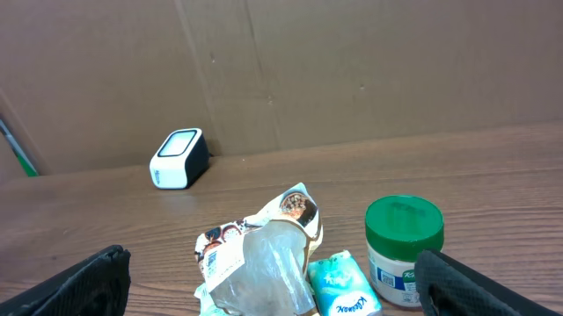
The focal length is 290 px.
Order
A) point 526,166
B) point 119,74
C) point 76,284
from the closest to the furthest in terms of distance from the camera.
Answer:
1. point 76,284
2. point 526,166
3. point 119,74

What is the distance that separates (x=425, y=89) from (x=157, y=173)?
0.55 m

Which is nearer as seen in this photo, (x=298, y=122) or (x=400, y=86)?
(x=400, y=86)

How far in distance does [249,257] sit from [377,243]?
11.1cm

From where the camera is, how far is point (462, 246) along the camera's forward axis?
31.4 centimetres

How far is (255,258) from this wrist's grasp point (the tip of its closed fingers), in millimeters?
150

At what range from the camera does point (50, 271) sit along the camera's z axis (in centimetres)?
42.7

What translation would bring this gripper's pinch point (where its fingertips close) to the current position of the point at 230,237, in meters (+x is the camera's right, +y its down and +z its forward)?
(-0.045, 0.041, 0.172)

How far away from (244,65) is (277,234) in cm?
44.5

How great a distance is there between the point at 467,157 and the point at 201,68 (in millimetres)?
540

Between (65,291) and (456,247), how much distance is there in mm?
357

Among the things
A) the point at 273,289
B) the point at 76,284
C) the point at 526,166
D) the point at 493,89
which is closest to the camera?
the point at 76,284

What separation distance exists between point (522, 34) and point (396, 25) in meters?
0.20

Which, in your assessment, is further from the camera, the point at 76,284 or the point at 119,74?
the point at 119,74

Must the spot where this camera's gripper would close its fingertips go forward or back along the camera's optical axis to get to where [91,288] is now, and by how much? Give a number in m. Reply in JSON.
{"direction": "back", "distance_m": 0.024}

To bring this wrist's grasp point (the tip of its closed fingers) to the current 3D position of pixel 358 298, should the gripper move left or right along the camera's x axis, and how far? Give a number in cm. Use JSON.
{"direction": "right", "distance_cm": 7.0}

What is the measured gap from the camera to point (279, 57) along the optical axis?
0.57 meters

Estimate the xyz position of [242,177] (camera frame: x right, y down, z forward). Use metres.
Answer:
(-0.074, 0.042, 0.576)

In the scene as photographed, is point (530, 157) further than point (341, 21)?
No

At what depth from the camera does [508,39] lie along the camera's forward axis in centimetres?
47.5

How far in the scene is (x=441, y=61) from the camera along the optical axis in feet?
1.68

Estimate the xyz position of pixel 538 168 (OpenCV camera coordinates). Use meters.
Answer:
(0.372, 0.016, 0.405)

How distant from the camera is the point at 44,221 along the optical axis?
58.5 cm

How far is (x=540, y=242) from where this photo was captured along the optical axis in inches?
11.68

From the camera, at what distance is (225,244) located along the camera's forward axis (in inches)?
10.38

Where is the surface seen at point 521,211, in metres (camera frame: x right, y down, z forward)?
(0.292, 0.067, 0.340)

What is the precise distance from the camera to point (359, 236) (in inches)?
14.16
